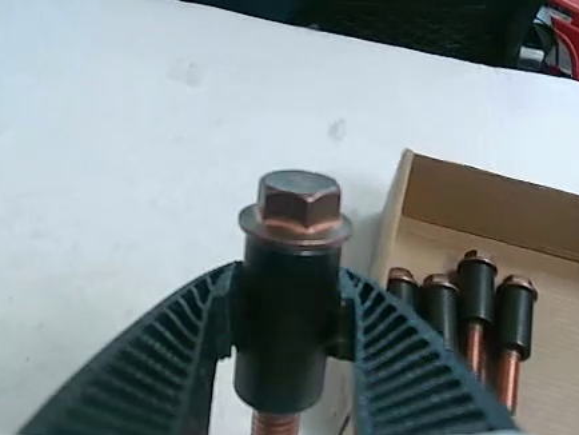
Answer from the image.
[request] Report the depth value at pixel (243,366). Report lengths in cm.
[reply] Around 12.9 cm.
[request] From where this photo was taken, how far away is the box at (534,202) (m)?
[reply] I'd say 0.317 m.
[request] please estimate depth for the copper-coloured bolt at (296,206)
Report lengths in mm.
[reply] It's 115 mm away.
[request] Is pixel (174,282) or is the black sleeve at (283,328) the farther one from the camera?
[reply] Pixel (174,282), it's more distant.
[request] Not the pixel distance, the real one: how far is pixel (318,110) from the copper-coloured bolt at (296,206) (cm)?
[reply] 30.9 cm
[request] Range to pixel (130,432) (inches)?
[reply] Roughly 3.4 in from the viewpoint.
